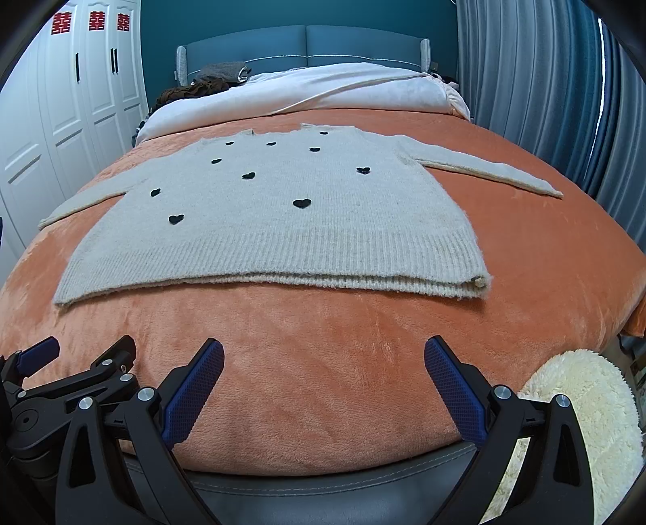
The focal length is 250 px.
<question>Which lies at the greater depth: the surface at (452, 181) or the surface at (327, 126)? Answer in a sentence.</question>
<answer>Comparing how far the surface at (452, 181) and the surface at (327, 126) are from the camera, the farther is the surface at (327, 126).</answer>
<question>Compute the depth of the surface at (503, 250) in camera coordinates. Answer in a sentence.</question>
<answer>In this image, the depth of the surface at (503, 250) is roughly 22.5 centimetres.</answer>
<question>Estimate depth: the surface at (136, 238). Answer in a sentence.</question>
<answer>The camera is separated from the surface at (136, 238) by 23.1 centimetres.</answer>
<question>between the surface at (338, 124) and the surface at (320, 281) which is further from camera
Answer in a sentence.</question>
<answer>Comparing the surface at (320, 281) and the surface at (338, 124), the more distant object is the surface at (338, 124).</answer>
